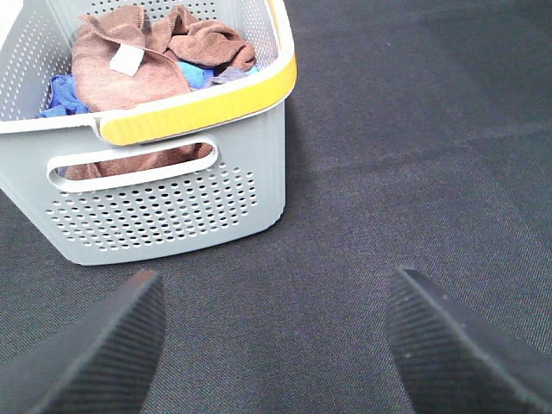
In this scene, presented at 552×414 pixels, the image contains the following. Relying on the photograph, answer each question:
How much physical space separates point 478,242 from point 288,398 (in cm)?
23.1

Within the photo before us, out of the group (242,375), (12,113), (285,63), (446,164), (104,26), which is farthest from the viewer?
(104,26)

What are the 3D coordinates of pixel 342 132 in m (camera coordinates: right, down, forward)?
(0.085, -0.070, 0.529)

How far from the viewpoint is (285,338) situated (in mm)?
368

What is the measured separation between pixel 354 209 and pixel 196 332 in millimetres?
200

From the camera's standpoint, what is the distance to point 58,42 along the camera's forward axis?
0.540 metres

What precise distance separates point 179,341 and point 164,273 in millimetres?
71

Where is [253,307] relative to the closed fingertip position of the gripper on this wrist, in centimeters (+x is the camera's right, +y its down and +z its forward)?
(-1.9, 7.7, 26.7)

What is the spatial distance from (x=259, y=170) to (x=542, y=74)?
1.475 feet

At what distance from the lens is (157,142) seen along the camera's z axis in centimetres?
30.1

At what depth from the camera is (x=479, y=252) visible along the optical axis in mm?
410

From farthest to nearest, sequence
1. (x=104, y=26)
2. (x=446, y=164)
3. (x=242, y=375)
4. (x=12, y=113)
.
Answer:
(x=104, y=26)
(x=446, y=164)
(x=12, y=113)
(x=242, y=375)

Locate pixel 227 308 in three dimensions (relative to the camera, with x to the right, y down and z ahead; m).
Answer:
(-0.043, 0.109, 0.389)

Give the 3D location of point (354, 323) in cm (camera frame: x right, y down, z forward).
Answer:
(7.0, 11.8, 37.3)

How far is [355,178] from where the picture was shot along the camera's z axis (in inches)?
18.84

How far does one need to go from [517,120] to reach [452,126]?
7.8cm

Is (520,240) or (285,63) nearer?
(285,63)

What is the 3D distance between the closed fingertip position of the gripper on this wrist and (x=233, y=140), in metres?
0.217

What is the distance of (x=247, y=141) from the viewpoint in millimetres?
332

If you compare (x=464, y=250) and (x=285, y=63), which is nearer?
(x=285, y=63)

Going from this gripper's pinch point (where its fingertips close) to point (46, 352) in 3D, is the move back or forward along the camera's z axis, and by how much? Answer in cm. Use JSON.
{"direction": "back", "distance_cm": 4.4}

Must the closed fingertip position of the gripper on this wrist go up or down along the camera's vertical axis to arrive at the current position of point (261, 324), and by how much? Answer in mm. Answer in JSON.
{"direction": "down", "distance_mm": 89}

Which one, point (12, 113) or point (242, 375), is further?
point (12, 113)

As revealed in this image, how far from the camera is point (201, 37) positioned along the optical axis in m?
0.546

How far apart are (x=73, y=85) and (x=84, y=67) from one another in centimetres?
2.8

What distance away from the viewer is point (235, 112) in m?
0.296

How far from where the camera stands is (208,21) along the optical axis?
571 mm
